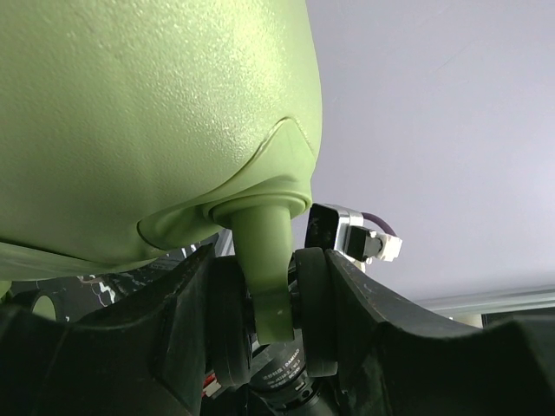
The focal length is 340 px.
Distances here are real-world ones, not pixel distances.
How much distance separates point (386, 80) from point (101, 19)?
0.49 metres

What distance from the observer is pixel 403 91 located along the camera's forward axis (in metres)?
0.50

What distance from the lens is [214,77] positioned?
91mm

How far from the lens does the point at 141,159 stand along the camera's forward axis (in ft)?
0.30

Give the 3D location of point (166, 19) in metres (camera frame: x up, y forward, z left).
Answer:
(0.045, 0.079, 0.027)

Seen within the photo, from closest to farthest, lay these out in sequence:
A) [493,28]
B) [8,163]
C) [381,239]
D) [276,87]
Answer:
[8,163], [276,87], [381,239], [493,28]

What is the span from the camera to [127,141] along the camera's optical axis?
0.09 meters

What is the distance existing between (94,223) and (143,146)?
0.03 metres

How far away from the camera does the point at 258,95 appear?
102 mm

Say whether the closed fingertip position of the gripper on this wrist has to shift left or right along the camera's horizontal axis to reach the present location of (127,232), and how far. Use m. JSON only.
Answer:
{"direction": "left", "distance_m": 0.049}

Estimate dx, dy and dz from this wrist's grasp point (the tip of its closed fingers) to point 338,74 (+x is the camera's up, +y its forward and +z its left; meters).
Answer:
(0.221, 0.348, -0.090)

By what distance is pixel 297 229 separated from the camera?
26.23 inches

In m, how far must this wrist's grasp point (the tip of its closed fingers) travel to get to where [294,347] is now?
0.10

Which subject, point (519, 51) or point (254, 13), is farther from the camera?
point (519, 51)

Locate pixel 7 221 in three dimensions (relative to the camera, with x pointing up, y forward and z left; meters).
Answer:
(-0.003, 0.095, 0.077)

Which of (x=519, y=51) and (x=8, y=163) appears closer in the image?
(x=8, y=163)

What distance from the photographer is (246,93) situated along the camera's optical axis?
0.10 meters

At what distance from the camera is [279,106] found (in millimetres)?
109

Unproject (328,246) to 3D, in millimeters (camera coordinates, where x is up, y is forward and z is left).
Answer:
(-26, 250, -36)

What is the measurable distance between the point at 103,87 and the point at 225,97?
0.102 feet

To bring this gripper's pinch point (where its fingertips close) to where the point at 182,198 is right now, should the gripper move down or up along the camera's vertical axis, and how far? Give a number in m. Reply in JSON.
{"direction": "up", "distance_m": 0.023}

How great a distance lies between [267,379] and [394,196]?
0.46 metres

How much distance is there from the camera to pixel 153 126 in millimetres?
89

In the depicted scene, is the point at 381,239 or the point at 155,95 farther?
the point at 381,239

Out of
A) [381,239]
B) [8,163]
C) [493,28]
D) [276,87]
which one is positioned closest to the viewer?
[8,163]

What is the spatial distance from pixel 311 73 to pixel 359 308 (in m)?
0.09
